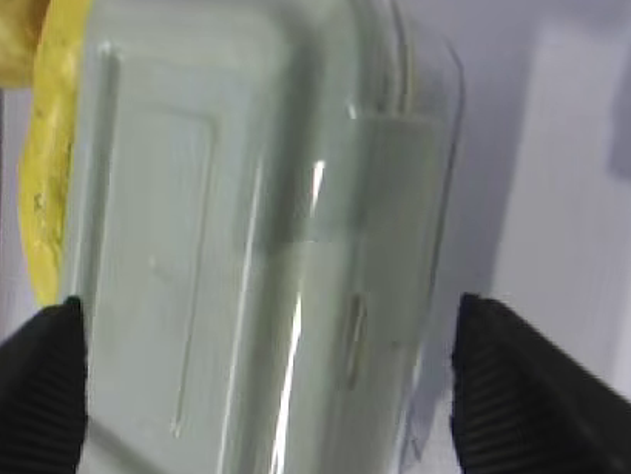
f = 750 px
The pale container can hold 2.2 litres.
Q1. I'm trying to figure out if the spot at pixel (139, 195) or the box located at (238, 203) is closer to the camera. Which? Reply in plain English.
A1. Closer: the box located at (238, 203)

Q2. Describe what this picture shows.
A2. A close-up of a pale grey-green plastic container with rounded edges on a light surface, with something yellow beside it and two dark gripper fingers at the bottom corners.

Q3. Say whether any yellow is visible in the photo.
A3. Yes, there is something yellow in view.

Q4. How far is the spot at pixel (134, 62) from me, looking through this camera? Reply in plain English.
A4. I'd say 17.5 cm.

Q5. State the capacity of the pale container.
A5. The pale container can hold 2.2 litres.

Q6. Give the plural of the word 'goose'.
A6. Geese

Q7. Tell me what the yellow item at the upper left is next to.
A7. The yellow item is next to the pale grey-green container.

